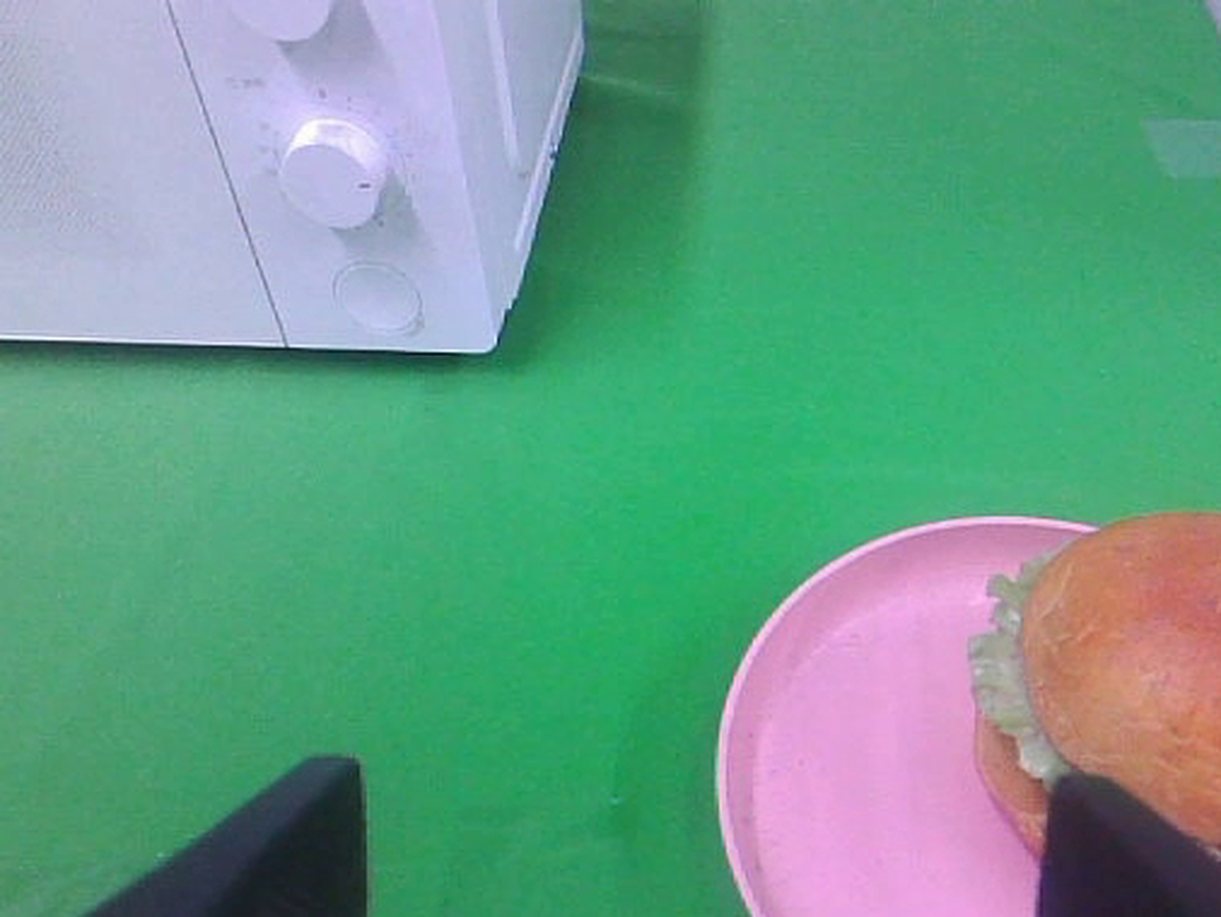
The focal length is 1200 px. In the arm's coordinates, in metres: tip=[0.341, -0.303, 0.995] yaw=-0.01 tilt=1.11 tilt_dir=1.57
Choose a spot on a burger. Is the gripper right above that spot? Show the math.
Burger: pixel (1212, 676)
Where the gripper would land: below the image
Error right in the image ~ 0.124 m
Error up in the image ~ 0.118 m
Image right, in the arm's axes = (cos(yaw), sin(yaw)) = (cos(-0.01), sin(-0.01)) = (1.000, -0.010)
Image up, in the arm's axes = (-sin(yaw), cos(yaw)) = (0.010, 1.000)
Move = error right * image right + error up * image up = 0.124 * (1.000, -0.010) + 0.118 * (0.010, 1.000) = (0.125, 0.117) m
Target = tip + move = (0.341, -0.303) + (0.125, 0.117) = (0.466, -0.186) m
Length of the move = sqrt(0.125**2 + 0.117**2) = 0.171 m
Lined up (within 0.02 m)? 0.171 >= 0.02, so no
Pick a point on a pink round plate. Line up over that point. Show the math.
Pink round plate: pixel (872, 836)
Where the gripper would land: below the image
Error right in the image ~ 0.050 m
Error up in the image ~ 0.125 m
Image right, in the arm's axes = (cos(yaw), sin(yaw)) = (cos(-0.01), sin(-0.01)) = (1.000, -0.010)
Image up, in the arm's axes = (-sin(yaw), cos(yaw)) = (0.010, 1.000)
Move = error right * image right + error up * image up = 0.050 * (1.000, -0.010) + 0.125 * (0.010, 1.000) = (0.051, 0.124) m
Target = tip + move = (0.341, -0.303) + (0.051, 0.124) = (0.392, -0.179) m
Length of the move = sqrt(0.051**2 + 0.124**2) = 0.134 m
Lined up already (within 0.02 m)? 0.134 >= 0.02, so no
